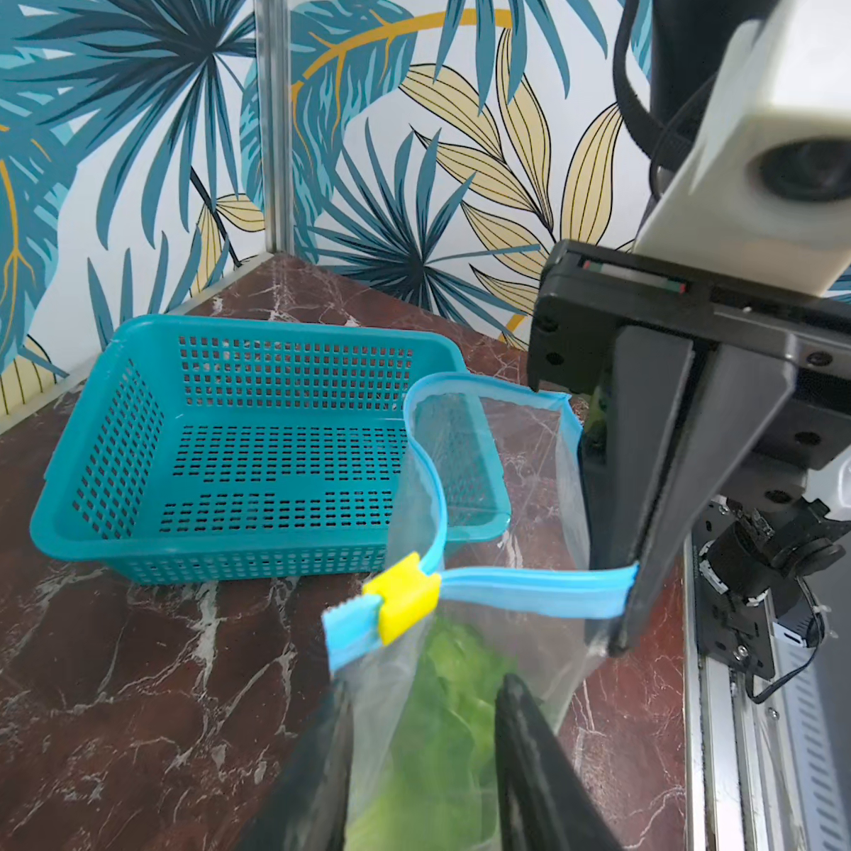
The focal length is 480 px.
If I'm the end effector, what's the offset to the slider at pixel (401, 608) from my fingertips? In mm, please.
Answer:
5 millimetres left, 12 millimetres up and 9 millimetres forward, gripper frame.
